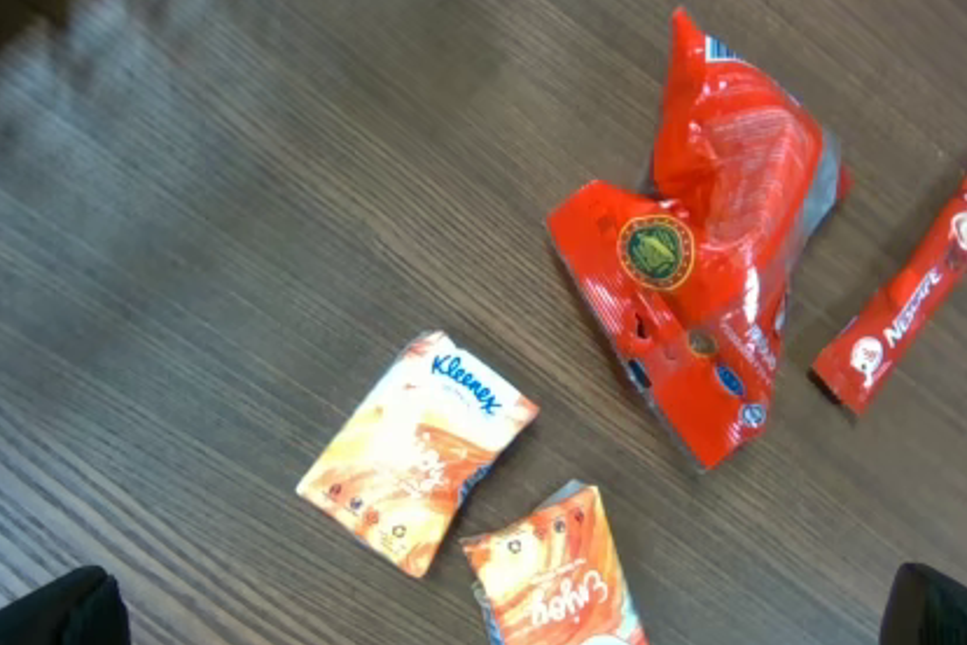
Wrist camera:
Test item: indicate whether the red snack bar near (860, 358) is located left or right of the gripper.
To line up with the red snack bar near (860, 358), the gripper must shift right.
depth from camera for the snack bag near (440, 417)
The snack bag near (440, 417) sits 257 millimetres from the camera.
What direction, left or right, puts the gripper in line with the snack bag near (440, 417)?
The side of the gripper that the snack bag near (440, 417) is on is the left.
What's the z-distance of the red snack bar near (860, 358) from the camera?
The depth of the red snack bar near (860, 358) is 325 millimetres.
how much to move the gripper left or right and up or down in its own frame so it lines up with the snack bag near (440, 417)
The sideways and vertical offset from the gripper's axis to the snack bag near (440, 417) is 22 millimetres left and 64 millimetres down.
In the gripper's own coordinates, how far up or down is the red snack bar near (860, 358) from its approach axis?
The up/down move of the end effector in its own frame that lines it up with the red snack bar near (860, 358) is 78 millimetres down.
